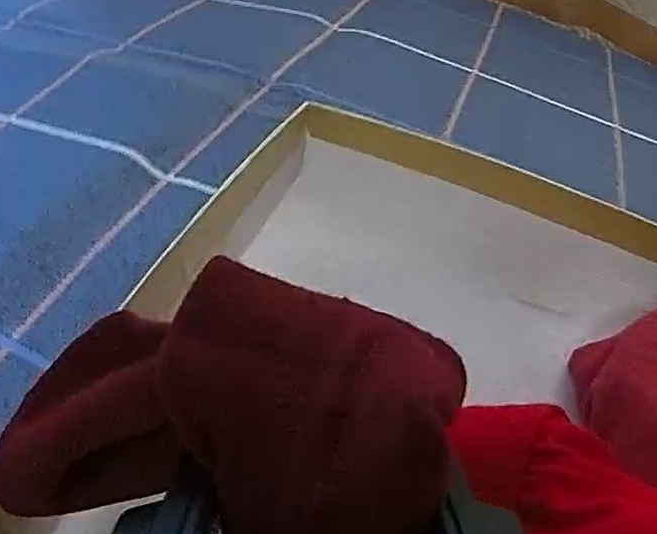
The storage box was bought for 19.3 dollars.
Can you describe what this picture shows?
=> A close-up view shows folded red and maroon fabric items at a shallow, light-coloured open box on a blue cloth with white and pinkish lines.
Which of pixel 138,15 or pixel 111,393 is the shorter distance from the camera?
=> Pixel 111,393
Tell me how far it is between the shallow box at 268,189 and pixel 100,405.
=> About 12.0 cm
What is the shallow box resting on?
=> A blue checked cloth
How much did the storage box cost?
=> 19.3 dollars
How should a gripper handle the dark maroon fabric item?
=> Pinch a fold of the fabric firmly and lift it slowly so that it doesn't slip or drag other items along.
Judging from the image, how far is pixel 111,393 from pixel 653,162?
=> About 31.4 cm
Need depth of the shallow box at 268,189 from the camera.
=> About 20.7 cm
